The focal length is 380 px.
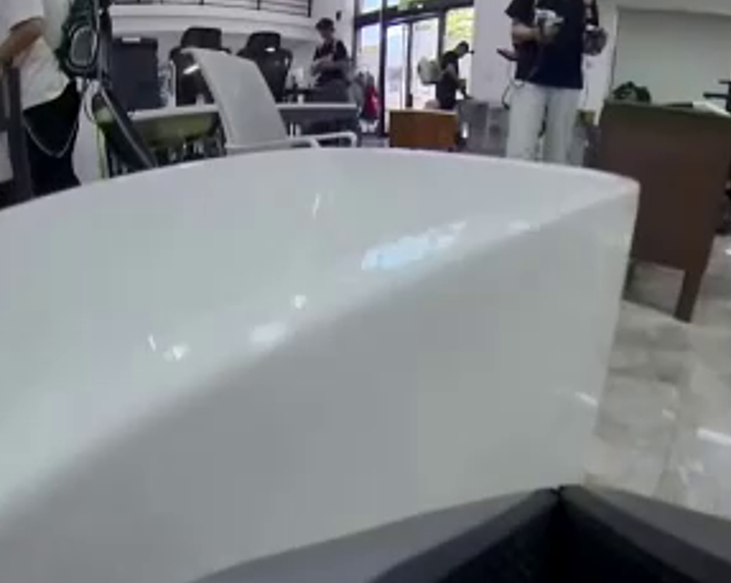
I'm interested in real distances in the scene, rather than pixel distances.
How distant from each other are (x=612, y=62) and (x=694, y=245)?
14.923ft

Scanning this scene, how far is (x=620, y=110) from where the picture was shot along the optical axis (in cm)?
100.6

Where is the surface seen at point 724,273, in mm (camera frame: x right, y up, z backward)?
(1772, 117, -1361)

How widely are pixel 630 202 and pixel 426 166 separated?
35.9 centimetres

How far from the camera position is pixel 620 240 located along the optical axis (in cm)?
34.9

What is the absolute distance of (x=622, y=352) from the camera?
0.94 meters

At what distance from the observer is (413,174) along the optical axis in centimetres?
65.3

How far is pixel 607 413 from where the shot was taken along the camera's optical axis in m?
0.74

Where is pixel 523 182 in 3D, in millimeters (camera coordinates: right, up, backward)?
(212, 160, -504)

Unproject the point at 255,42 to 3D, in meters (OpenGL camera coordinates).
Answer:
(-1.053, 2.024, -3.149)

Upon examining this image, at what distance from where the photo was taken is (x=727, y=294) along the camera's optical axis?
1153 mm

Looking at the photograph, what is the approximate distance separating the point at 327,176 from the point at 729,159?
1138mm

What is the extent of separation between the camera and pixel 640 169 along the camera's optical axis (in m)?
1.01

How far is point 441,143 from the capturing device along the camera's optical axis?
11.912ft

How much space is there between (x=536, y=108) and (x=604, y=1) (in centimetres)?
382.7

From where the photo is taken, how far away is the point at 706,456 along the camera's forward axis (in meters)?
0.54
